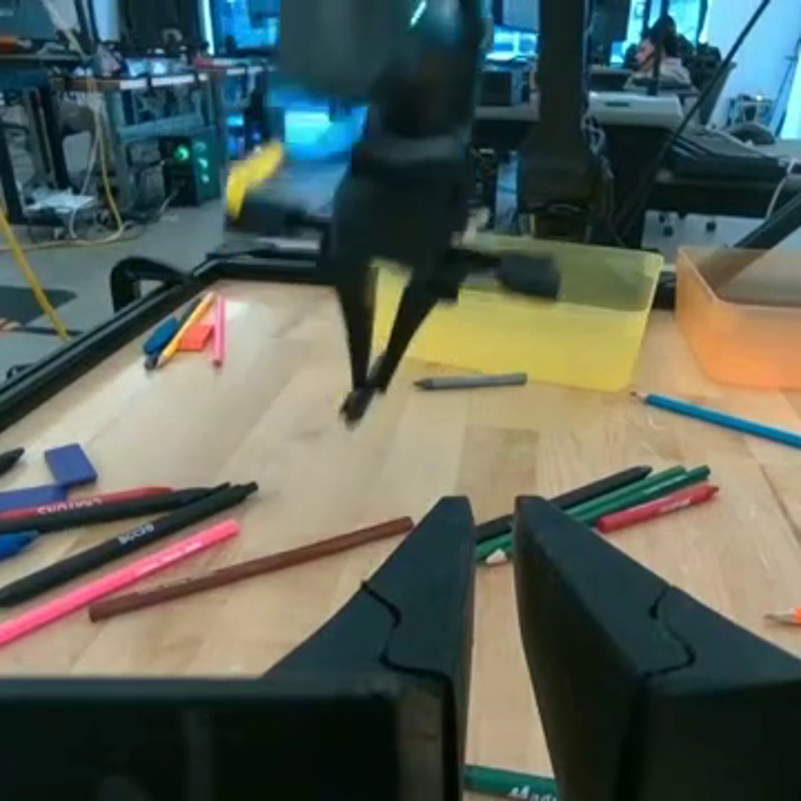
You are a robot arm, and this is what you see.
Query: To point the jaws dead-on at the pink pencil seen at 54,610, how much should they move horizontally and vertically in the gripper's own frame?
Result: left by 178 millimeters / down by 139 millimeters
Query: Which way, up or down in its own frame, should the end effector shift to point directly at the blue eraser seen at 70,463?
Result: down
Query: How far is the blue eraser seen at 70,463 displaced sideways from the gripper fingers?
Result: left by 224 millimeters
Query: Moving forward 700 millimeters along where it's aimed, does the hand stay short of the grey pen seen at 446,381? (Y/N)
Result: N
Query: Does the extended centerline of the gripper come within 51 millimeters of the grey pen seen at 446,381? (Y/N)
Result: N
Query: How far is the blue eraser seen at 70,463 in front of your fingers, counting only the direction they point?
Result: about 292 millimeters
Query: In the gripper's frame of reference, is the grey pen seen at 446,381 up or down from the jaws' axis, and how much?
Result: down by 111 millimeters
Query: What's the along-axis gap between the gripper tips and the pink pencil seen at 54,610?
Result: about 173 millimeters
